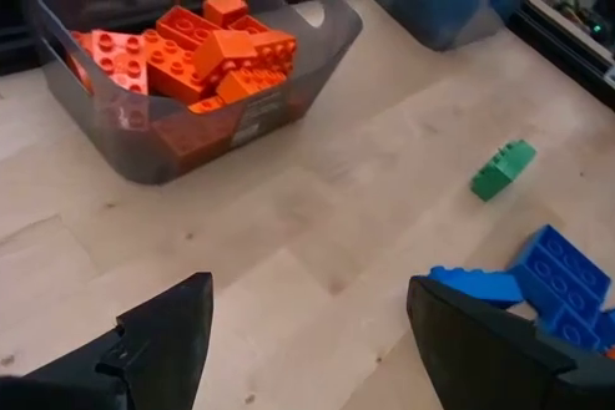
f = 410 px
The blue block seen at (490, 287) lies, in relation to the orange block seen at (184, 26), on the right side of it in the image.
Along the image's vertical axis, the green block seen at (508, 163) is displaced from the blue block seen at (490, 287) in this direction: up.
Left/right direction to push the green block seen at (508, 163) to the orange block seen at (184, 26): left.
The answer for where the orange block seen at (184, 26) is vertically in the image relative to the green block seen at (508, 163) is up.
